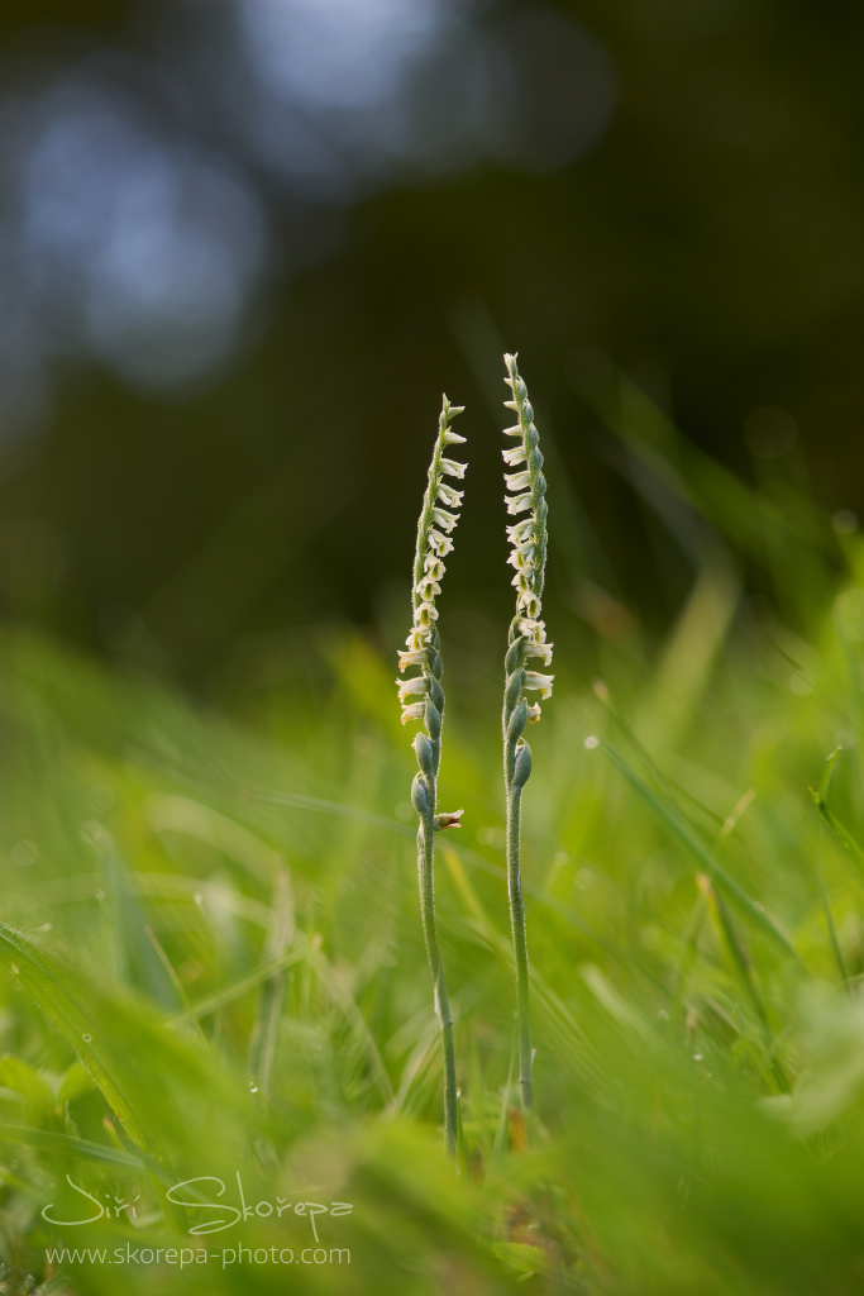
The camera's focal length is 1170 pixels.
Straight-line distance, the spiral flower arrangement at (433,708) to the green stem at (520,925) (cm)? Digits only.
4.1
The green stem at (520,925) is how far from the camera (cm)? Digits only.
20.6
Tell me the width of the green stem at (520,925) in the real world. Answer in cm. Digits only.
0.2
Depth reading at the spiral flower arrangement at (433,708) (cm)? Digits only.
20.9
